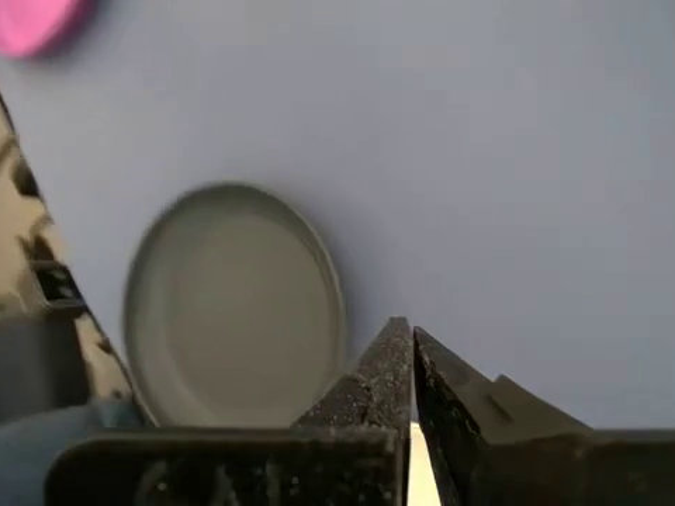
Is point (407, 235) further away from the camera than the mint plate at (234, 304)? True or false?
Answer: false
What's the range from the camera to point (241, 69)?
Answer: about 0.345 m
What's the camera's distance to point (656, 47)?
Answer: about 0.221 m
